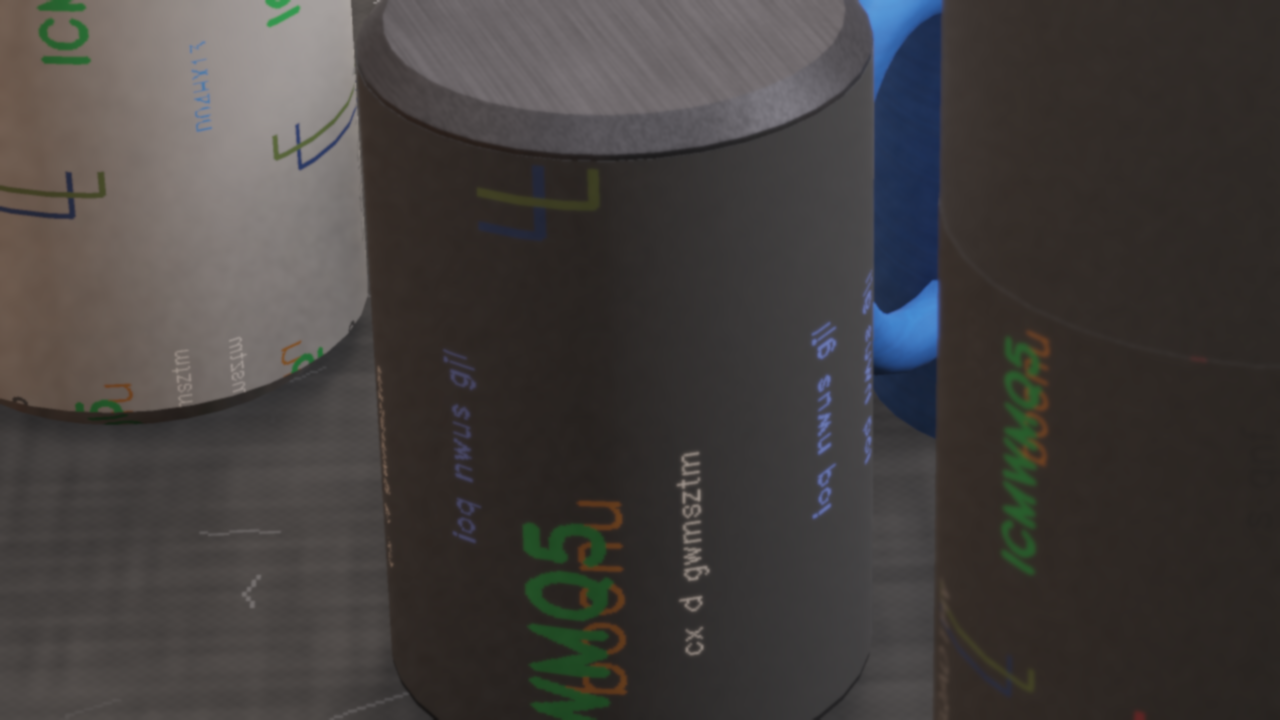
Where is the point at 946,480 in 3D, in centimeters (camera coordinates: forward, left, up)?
(51.3, -3.5, -1.4)

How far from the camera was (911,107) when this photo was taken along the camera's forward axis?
0.728 meters

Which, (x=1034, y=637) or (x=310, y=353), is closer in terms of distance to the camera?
(x=1034, y=637)

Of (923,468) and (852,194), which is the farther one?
(923,468)

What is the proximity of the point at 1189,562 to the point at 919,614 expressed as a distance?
223 millimetres

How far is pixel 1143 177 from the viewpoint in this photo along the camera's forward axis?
465mm

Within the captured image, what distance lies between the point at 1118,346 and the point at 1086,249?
0.037 feet

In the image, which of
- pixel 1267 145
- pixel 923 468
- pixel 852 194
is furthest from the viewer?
pixel 923 468

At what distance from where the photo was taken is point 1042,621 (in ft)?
1.640

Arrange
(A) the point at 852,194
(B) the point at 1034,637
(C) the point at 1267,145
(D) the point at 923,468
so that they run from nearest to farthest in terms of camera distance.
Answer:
(C) the point at 1267,145 < (B) the point at 1034,637 < (A) the point at 852,194 < (D) the point at 923,468

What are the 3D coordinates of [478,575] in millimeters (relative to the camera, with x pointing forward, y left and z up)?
(655, 23, -31)

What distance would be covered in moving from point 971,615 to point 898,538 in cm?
21.4

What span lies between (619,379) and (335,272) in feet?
0.482

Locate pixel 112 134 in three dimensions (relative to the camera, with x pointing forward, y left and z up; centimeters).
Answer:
(73.0, 8.5, 3.6)

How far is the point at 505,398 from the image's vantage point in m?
0.637

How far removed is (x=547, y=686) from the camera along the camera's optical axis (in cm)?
65.8

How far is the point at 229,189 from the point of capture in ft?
2.432

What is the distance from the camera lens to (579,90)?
24.47 inches

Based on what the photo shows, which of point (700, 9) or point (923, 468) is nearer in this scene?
point (700, 9)

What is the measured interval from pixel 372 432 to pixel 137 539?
49mm

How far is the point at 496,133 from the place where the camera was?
24.30 inches

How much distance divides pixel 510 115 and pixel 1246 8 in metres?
0.182

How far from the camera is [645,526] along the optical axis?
0.643 m
